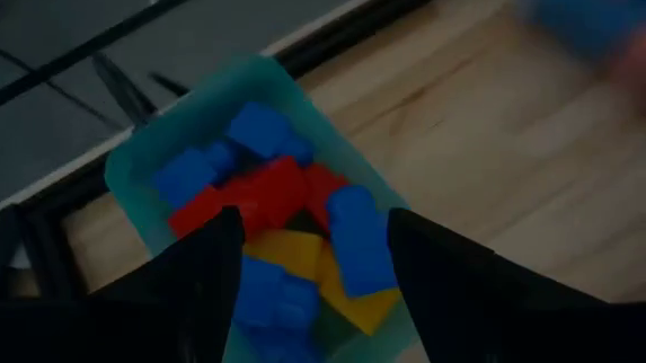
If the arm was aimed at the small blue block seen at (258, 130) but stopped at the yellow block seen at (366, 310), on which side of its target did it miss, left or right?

right

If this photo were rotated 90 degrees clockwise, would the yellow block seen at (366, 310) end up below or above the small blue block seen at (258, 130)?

below

